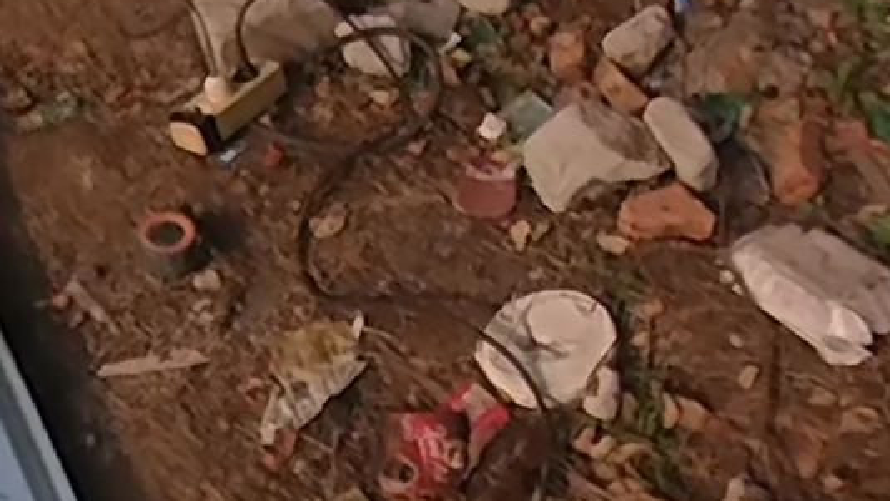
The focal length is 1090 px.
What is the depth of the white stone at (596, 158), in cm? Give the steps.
Edges: (528, 176), (649, 130)
Actual span ~ 14.3 cm
Span in pixels = sqrt((649 - 528)**2 + (176 - 130)**2) = 129 px
Distance from the camera = focal length * actual span / span in pixels = 1090 * 14.3 / 129 = 120.8 cm
